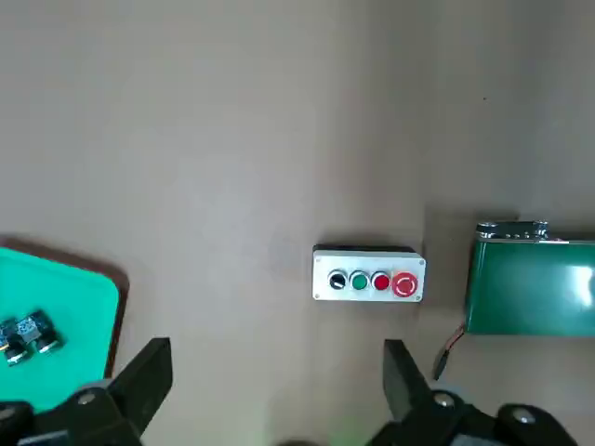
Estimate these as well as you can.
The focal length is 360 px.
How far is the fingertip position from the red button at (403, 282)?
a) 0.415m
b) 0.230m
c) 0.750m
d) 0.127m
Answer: a
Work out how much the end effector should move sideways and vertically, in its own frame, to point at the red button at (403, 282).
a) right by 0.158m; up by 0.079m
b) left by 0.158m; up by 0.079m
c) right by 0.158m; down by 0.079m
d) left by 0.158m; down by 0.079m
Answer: c
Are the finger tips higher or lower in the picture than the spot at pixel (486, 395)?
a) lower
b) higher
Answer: b
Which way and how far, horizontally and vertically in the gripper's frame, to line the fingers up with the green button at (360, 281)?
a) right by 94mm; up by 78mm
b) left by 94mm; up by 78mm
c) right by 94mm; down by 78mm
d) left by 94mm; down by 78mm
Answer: c
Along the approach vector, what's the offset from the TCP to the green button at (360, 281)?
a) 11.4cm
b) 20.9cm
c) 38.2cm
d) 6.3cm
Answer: c
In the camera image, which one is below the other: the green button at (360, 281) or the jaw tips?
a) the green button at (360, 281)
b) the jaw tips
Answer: b
